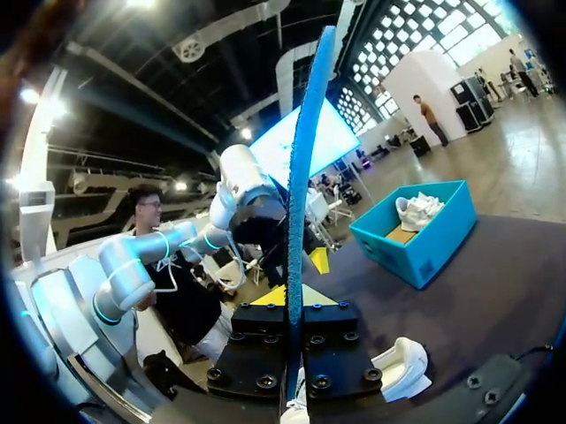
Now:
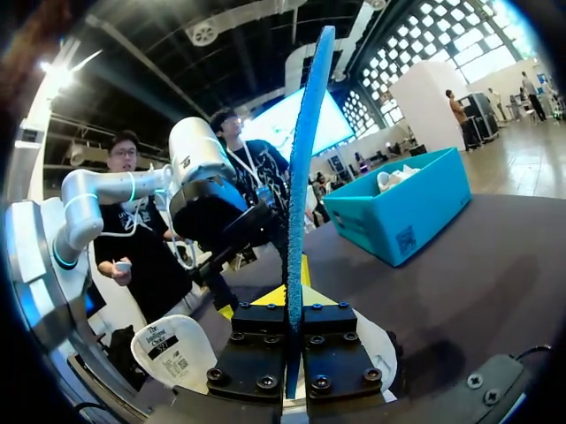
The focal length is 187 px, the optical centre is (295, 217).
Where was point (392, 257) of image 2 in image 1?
[416, 282]
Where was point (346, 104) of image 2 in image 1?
[340, 101]
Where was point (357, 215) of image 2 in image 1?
[388, 251]
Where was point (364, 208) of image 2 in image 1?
[395, 249]
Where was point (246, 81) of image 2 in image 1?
[238, 91]
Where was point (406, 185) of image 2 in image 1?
[428, 229]
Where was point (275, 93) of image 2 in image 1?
[269, 99]
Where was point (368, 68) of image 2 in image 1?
[357, 63]
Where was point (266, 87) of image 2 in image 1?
[259, 94]
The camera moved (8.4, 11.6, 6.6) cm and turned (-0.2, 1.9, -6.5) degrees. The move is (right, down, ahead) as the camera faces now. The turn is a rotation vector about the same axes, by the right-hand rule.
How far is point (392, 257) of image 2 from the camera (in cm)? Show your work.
In image 1: (416, 282)
Lens distortion: too large to triangulate
Depth ~ 30.5 cm
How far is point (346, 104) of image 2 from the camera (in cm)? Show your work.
In image 1: (340, 101)
Lens distortion: too large to triangulate
Depth ~ 673.5 cm
